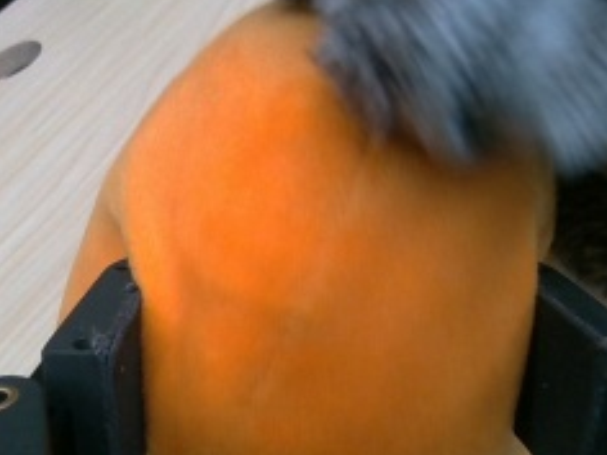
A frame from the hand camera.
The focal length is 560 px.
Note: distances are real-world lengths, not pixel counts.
| point <173, 415> ↔ point <129, 448> distance | 7mm |
| point <253, 381> z distance from camera | 72mm |
| range to point <173, 415> | 77mm |
